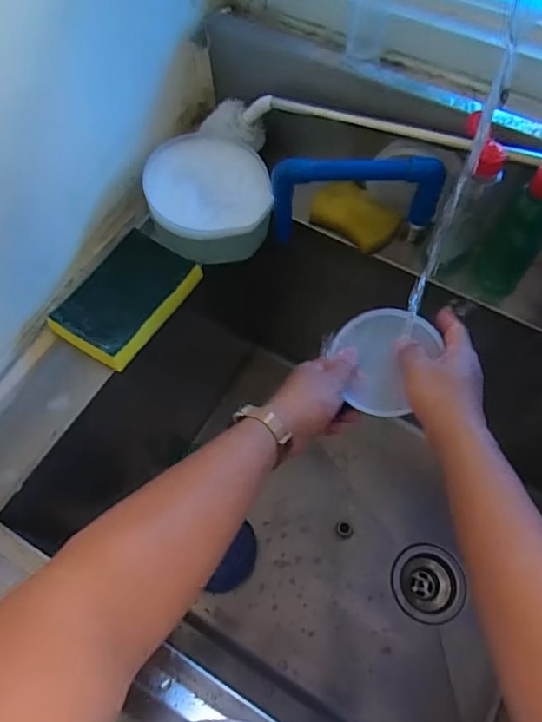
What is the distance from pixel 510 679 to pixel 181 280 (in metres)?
0.45

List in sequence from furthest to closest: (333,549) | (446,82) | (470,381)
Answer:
(333,549)
(446,82)
(470,381)

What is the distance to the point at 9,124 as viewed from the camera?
0.46m

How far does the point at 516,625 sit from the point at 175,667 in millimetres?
269

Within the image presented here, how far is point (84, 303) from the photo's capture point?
0.55 metres

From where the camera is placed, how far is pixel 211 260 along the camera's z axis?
0.62 m

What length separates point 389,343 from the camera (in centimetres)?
50.3

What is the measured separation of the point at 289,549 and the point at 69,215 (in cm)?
59.6

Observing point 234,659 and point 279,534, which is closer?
point 234,659

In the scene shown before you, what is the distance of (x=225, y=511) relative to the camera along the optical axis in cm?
36.3

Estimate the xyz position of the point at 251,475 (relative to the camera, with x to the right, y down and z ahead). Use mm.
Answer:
(-15, 87, 393)

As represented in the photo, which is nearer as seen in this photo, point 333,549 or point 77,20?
point 77,20

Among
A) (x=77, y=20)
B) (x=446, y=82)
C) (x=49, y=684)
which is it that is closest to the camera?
(x=49, y=684)

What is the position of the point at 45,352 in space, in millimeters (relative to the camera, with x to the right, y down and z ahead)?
(-246, -9, 562)

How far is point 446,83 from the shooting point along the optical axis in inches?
22.79

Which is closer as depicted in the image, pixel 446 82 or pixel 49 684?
pixel 49 684

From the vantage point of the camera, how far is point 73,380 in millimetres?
545

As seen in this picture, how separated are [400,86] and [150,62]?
282 mm

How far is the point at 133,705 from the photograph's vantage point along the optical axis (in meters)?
0.41

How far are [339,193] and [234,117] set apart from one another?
0.16m

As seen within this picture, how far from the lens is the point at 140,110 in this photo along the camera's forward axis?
0.60 meters

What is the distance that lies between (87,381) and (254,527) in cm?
43.2

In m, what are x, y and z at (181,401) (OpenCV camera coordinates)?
(-0.152, 0.068, 0.872)
